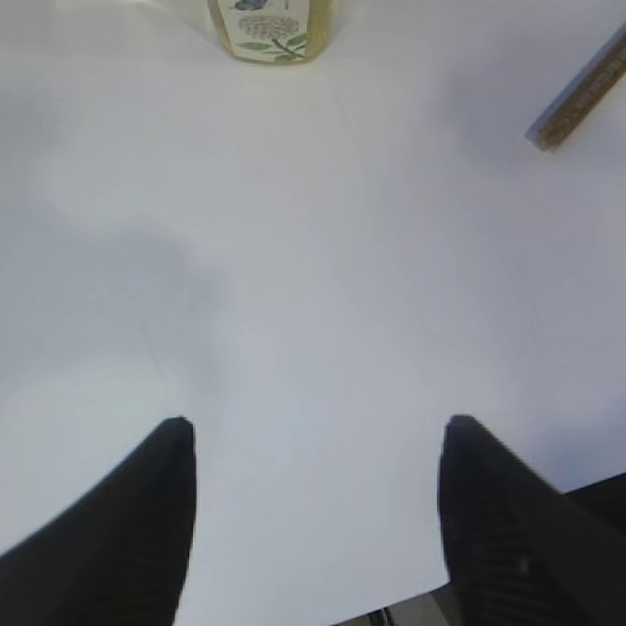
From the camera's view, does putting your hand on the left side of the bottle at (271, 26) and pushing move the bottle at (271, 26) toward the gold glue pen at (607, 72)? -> yes
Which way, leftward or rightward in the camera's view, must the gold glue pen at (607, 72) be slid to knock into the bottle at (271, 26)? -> leftward
